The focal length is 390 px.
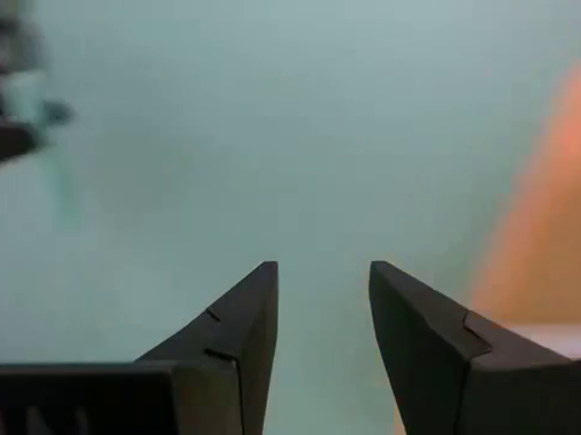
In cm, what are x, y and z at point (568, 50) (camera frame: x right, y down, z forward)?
(14.7, -8.9, 20.4)

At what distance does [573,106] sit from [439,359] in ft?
0.633

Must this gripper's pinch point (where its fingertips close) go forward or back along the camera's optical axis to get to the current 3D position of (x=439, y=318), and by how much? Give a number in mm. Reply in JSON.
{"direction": "back", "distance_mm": 37}

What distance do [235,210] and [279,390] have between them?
115 mm

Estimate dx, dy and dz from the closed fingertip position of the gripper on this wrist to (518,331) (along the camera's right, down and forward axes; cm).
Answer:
(9.4, 3.5, 7.1)

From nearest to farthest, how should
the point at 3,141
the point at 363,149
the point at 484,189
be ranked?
the point at 3,141 < the point at 484,189 < the point at 363,149

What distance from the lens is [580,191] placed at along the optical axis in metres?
0.187

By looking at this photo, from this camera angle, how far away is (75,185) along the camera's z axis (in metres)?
0.335

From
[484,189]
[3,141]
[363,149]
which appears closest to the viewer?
[3,141]

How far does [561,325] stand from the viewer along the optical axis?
176 millimetres

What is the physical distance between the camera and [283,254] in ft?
0.799

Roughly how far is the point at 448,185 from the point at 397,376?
15.1cm

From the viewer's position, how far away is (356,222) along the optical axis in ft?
0.753

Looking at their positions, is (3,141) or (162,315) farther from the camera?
(162,315)

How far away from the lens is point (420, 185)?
220 millimetres

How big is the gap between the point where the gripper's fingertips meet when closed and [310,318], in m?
0.125

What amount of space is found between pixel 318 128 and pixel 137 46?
0.201 metres

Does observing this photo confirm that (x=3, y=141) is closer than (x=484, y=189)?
Yes

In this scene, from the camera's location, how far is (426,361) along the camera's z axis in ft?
0.238

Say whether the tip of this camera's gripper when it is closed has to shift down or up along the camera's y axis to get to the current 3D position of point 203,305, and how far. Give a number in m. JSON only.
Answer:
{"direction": "down", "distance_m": 0.039}

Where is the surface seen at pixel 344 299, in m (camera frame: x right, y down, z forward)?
(0.030, 0.046, 0.222)

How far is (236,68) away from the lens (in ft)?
0.962

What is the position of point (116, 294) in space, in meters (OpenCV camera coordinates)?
(-0.127, 0.056, 0.289)

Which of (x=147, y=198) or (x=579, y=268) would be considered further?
(x=147, y=198)

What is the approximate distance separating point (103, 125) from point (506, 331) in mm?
351

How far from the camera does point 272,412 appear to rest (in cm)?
22.3

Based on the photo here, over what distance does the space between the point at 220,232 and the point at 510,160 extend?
0.583 feet
